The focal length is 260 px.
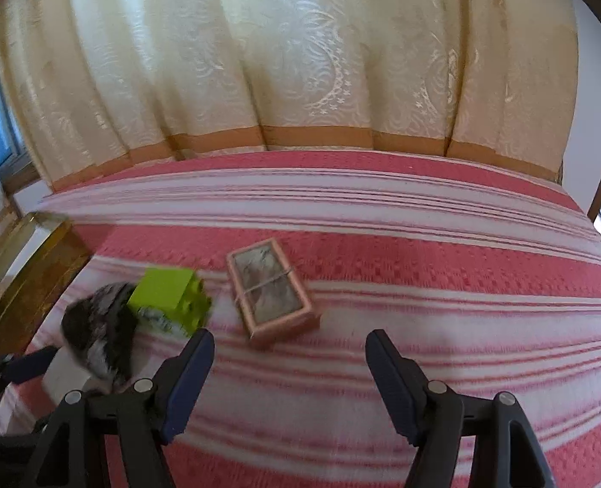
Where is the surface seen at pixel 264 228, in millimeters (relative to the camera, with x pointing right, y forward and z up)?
(-30, 224, 14)

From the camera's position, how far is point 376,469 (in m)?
0.08

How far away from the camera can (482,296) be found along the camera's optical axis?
15.2cm

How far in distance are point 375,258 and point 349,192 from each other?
94mm

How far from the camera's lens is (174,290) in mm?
137

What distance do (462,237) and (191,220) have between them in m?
0.25

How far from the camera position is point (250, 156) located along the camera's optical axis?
1.136 ft

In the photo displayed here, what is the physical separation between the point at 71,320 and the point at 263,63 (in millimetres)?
339

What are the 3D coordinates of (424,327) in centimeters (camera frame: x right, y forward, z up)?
(7.6, 14.1, -4.9)

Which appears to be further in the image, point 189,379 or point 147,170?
point 147,170

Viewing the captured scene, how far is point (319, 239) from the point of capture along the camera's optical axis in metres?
0.21

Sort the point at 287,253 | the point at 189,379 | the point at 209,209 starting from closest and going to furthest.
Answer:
the point at 189,379 → the point at 287,253 → the point at 209,209

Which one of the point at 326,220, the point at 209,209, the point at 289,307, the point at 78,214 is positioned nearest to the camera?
the point at 289,307

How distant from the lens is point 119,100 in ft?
0.95

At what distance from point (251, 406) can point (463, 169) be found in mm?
355

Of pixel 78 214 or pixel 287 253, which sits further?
pixel 78 214

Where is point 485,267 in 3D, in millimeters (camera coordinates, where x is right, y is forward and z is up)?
(148, 171, -16)

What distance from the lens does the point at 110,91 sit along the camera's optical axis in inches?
10.80

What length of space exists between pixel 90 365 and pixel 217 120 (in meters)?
0.33

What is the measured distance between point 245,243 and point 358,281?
96 mm

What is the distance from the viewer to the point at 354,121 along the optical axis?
31.7 cm

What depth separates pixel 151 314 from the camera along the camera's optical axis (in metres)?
0.14

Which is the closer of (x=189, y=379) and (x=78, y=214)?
(x=189, y=379)
